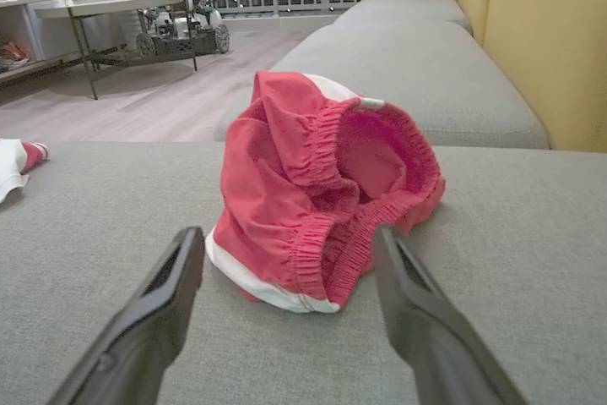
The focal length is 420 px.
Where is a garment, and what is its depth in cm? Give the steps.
Position in the image: (331, 173)
Opposite edges: (278, 306), (360, 97)
Size in the image = √((360 − 278)² + (306 − 97)²) = 225 px
Real size ≈ 13.5 cm
Distance = focal length × real size ÷ size in the image = 420 × 13.5 ÷ 225 = 25.2 cm
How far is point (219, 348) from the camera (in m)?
0.242
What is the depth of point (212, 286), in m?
0.285
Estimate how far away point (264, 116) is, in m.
0.270
